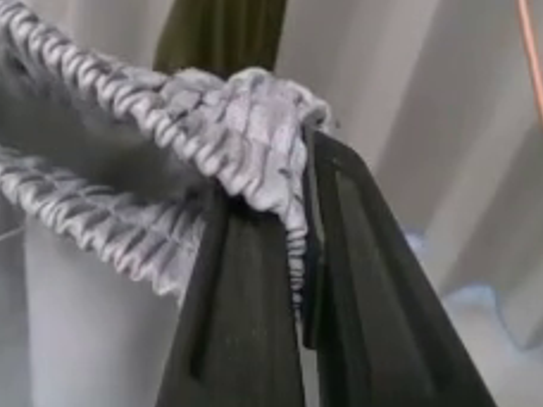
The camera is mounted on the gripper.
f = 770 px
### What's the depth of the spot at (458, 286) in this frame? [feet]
about 4.4 feet

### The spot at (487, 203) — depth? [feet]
about 3.9 feet

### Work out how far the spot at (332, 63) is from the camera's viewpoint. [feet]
about 4.3 feet

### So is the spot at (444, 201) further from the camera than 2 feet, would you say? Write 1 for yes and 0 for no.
1

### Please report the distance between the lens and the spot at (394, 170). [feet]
about 4.2 feet

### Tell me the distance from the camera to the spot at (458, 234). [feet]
about 4.1 feet

